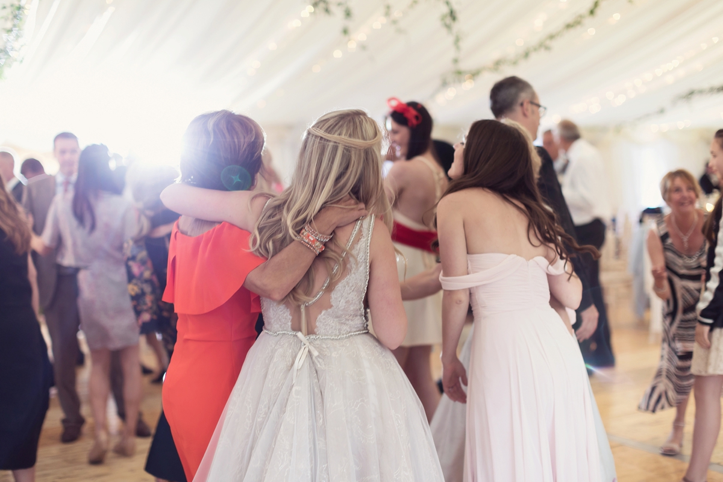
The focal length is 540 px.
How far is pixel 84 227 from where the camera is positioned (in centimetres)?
298

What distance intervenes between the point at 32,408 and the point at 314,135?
5.93ft

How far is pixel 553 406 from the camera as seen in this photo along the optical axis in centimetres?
161

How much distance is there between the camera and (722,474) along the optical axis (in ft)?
8.27

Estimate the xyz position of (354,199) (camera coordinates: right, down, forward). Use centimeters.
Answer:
(-2, -11, 146)

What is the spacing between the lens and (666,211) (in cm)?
450

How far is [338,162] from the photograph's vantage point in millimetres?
1406

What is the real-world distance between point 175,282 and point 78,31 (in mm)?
4663

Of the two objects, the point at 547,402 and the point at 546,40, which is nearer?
the point at 547,402

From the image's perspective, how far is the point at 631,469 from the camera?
2576mm

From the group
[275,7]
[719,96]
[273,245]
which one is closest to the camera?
[273,245]

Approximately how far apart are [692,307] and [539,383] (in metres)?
1.80

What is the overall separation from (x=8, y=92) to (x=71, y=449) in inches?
197

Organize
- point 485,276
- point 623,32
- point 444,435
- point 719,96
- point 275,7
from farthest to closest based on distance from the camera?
point 719,96
point 623,32
point 275,7
point 444,435
point 485,276

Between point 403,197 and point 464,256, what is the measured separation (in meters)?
0.94

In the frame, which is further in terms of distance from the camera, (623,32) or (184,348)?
(623,32)

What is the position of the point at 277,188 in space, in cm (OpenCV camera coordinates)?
(-74, -46, 477)

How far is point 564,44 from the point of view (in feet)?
22.1

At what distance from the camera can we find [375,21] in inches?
226

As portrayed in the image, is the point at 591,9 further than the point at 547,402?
Yes

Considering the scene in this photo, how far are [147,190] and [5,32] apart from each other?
1.04 metres

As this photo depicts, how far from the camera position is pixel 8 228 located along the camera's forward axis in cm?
225

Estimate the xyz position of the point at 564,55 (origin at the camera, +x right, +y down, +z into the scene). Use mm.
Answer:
(2669, -2439, 7129)
